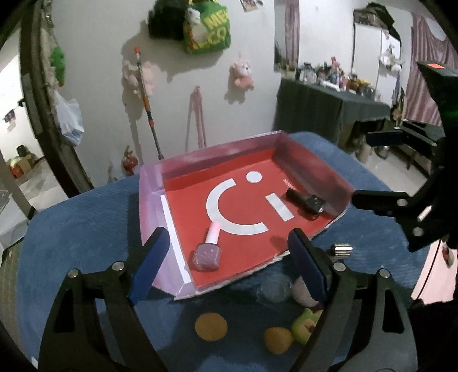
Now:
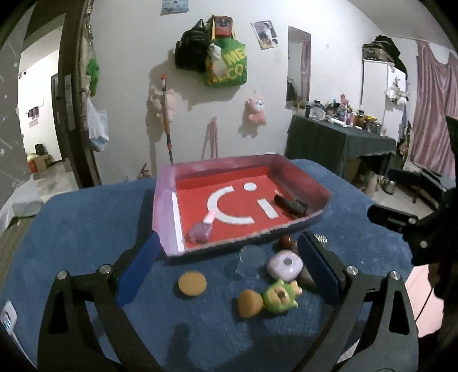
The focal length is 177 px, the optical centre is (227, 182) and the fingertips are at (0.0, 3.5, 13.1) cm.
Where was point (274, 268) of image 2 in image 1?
[299, 296]
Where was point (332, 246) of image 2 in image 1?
[355, 251]
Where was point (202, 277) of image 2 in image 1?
[220, 318]
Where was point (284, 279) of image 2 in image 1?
[311, 307]
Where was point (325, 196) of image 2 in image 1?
[341, 186]
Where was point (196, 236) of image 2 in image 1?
[203, 264]
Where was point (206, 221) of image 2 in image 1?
[211, 239]
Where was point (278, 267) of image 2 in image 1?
[304, 295]
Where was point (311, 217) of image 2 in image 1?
[334, 221]
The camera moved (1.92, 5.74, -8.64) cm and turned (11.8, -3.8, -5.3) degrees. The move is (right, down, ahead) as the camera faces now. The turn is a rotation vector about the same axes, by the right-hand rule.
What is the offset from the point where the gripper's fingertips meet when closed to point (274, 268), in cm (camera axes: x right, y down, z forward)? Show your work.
Same point in image 1: (299, 296)
Lens distortion: too large to triangulate
Estimated depth: about 21.7 cm
Right of the camera: about 6.4 cm
Down from the camera: about 11.8 cm
Offset = (right, down, depth) - fingertips = (6.4, 11.8, 21.7) - (0.0, 3.5, 13.1) = (6.4, 8.3, 8.6) cm
Between the fingers? no
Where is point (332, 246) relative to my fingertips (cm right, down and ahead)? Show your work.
Same point in image 1: (355, 251)
Lens distortion: too large to triangulate
Estimated depth: about 26.4 cm
Right of the camera: about 19.0 cm
Down from the camera: about 11.6 cm
Offset = (right, down, depth) - fingertips = (19.0, 11.6, 26.4) - (0.0, 3.5, 13.1) = (19.0, 8.1, 13.3) cm
Between the fingers? no
